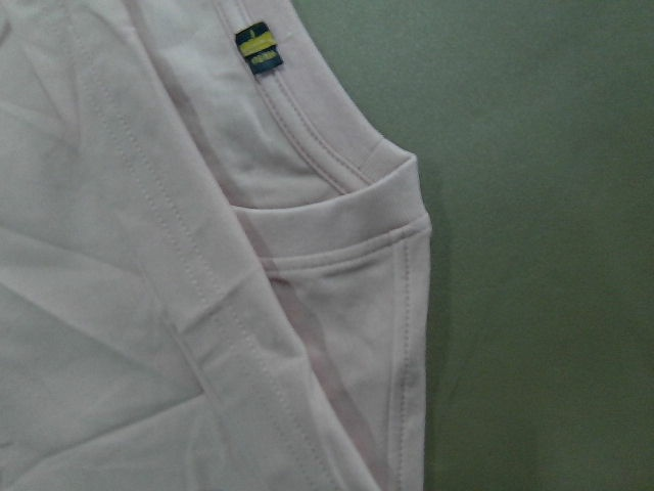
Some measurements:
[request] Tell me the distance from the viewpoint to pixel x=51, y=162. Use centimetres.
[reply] 16.4 centimetres.
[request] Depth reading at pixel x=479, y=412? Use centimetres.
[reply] 15.1 centimetres.
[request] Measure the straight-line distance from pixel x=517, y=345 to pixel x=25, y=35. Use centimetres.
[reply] 20.0 centimetres.
